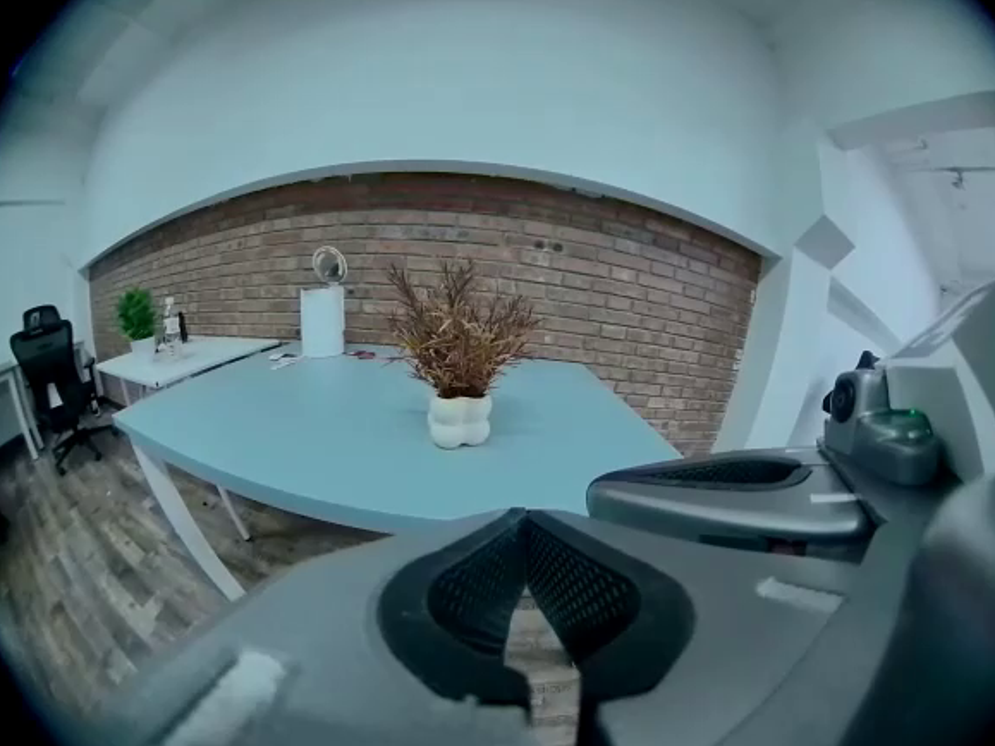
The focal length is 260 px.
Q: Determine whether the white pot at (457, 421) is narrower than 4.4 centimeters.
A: no
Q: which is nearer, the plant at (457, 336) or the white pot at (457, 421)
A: the plant
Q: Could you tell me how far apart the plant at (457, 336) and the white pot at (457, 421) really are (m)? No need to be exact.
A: 0.12 meters
